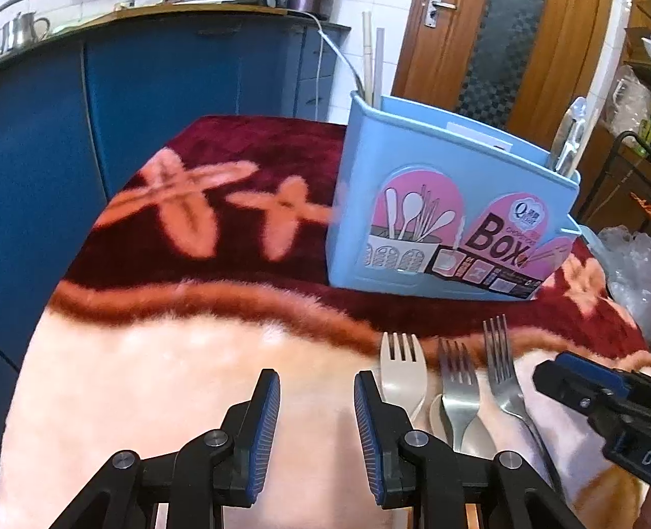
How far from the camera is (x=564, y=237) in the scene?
17.6 centimetres

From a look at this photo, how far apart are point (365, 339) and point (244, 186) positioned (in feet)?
0.586

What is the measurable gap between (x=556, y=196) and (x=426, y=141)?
0.318 feet

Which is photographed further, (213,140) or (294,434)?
(213,140)

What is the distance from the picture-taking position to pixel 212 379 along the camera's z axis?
0.463ft

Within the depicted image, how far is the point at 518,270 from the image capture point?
197 millimetres

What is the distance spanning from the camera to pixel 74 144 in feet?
1.316

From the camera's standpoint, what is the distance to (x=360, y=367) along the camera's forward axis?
0.160 meters

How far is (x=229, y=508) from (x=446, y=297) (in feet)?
0.618

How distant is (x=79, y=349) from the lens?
136 millimetres

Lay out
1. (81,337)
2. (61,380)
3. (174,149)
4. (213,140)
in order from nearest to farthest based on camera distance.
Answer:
(61,380), (81,337), (174,149), (213,140)

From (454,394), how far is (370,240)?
9.7 centimetres

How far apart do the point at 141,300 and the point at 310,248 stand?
0.122 meters

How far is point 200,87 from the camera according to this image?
0.651 metres

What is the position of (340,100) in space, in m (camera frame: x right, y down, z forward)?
(0.078, -0.843, 1.445)

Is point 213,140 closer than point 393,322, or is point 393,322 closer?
point 393,322

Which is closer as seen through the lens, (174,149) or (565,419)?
(565,419)

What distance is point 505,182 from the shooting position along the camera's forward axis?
14.8 cm

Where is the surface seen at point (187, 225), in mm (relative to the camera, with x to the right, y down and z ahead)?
(-107, -32, 226)

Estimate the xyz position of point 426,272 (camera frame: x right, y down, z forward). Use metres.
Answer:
(0.065, 0.004, 0.194)

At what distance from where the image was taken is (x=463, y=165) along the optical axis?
0.472ft

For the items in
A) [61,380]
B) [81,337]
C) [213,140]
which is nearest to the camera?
[61,380]

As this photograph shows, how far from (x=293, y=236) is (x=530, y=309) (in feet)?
0.665
